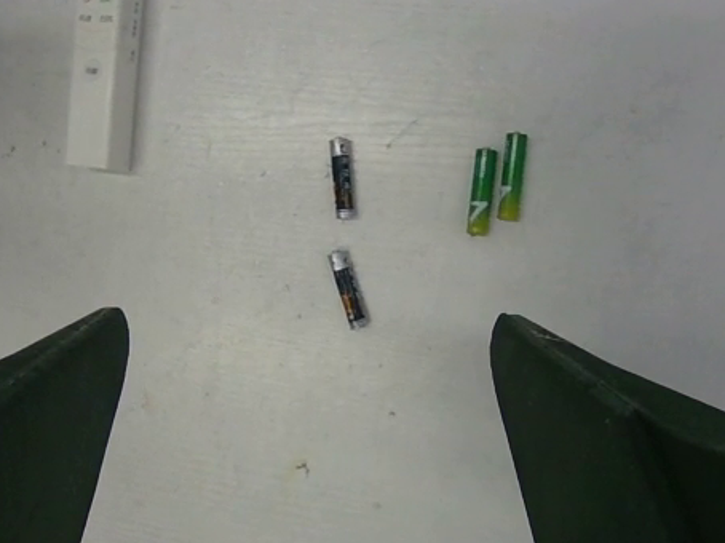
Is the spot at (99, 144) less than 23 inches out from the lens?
yes
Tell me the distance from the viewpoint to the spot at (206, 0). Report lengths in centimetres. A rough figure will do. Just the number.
34
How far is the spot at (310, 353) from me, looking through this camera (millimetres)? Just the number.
350
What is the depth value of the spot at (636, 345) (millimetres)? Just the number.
318
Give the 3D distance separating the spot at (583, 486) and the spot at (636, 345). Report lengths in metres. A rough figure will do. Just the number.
0.24
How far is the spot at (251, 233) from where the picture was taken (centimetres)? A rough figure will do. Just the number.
35
